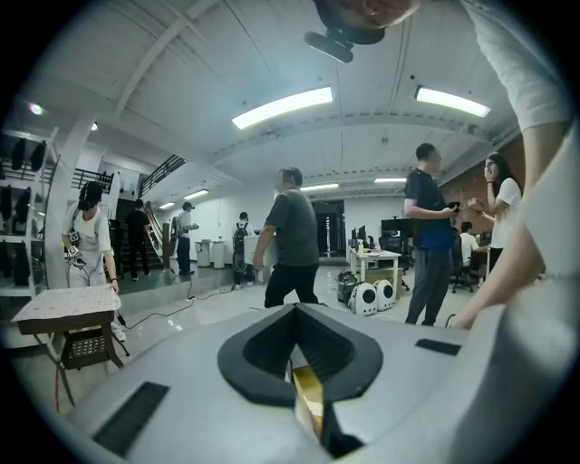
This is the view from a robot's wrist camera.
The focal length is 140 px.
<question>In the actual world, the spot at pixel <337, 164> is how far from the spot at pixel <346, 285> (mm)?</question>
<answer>About 2778mm apart.</answer>
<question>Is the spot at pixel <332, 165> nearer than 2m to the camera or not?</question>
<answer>No.</answer>
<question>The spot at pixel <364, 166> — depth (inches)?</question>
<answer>I'd estimate 121.2in.</answer>
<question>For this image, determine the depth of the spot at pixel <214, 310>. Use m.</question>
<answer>About 1.700m from the camera.</answer>
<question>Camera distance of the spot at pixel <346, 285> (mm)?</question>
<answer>Looks like 1920mm.</answer>
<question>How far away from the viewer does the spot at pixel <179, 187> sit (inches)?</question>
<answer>About 144.4in.</answer>
